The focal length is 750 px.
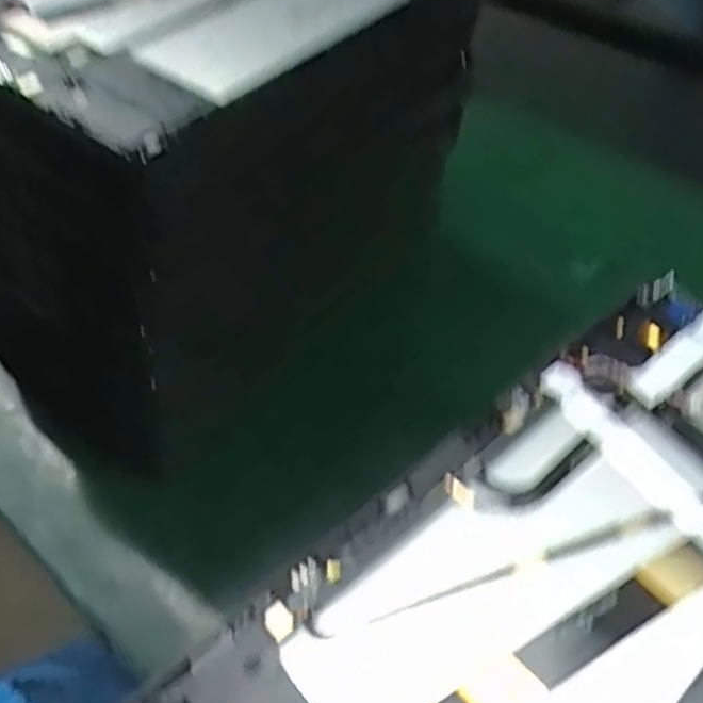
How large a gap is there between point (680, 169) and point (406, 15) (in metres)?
0.45

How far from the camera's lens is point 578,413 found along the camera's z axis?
0.24m

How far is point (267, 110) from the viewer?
0.29 metres

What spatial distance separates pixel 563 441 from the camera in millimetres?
233

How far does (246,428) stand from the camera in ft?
1.70

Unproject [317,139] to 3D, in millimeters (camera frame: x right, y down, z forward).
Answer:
(-15, -98, 338)

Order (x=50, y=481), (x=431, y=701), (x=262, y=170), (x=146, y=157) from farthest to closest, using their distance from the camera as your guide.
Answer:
(x=50, y=481) > (x=262, y=170) > (x=146, y=157) > (x=431, y=701)

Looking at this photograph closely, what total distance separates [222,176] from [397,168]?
151mm

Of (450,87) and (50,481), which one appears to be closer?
(50,481)

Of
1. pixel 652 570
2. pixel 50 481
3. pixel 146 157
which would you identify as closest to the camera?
pixel 652 570

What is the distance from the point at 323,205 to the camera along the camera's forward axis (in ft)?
1.27

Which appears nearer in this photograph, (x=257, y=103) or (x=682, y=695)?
(x=682, y=695)

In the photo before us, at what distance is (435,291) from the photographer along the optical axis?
0.55 meters

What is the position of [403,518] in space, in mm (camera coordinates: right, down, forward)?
(14, 46, 208)

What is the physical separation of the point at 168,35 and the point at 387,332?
28.3cm

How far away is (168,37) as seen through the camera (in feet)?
0.97

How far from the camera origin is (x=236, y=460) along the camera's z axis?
21.15 inches

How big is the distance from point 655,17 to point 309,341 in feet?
2.59

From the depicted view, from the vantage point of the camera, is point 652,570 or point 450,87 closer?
point 652,570

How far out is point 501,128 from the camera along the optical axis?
493 millimetres

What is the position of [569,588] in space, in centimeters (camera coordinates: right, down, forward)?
(5.7, 6.2, 20.2)

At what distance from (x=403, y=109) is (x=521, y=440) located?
0.22m

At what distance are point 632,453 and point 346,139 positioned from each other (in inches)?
8.14
